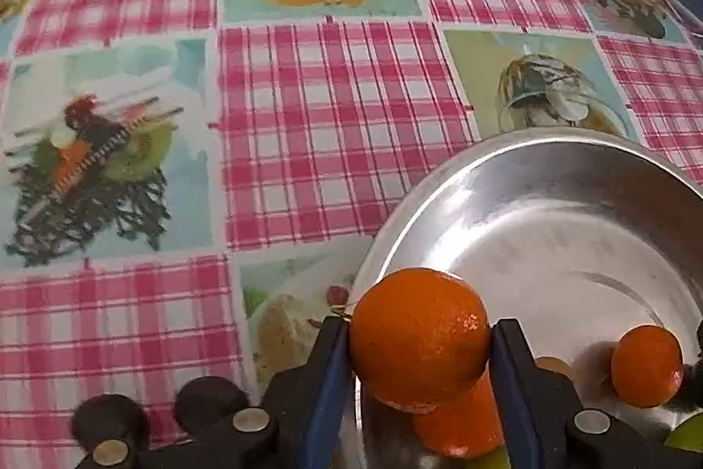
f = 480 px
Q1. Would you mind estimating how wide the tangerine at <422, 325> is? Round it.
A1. 4 cm

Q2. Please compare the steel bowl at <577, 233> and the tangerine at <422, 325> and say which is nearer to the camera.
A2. the tangerine

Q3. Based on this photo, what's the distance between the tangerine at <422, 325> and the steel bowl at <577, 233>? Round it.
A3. 14 cm

